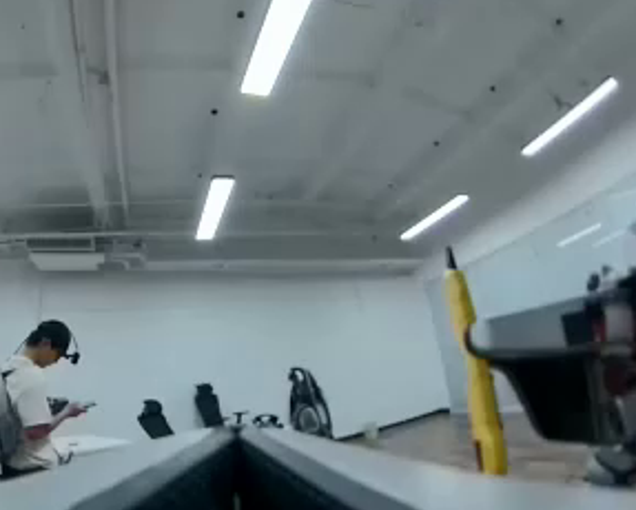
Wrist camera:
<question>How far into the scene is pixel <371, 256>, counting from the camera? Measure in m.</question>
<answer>Pixel <371, 256> sits about 5.313 meters away.</answer>
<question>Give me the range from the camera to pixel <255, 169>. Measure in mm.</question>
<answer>It's 3753 millimeters away.</answer>
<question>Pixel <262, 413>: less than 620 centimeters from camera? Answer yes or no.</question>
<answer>Yes</answer>
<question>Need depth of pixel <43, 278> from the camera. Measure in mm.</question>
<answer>About 3191 millimeters.</answer>
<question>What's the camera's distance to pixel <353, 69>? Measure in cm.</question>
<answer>I'd estimate 282.1 centimeters.</answer>
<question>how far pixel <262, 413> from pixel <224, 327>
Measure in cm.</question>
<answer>~121.5 centimeters</answer>
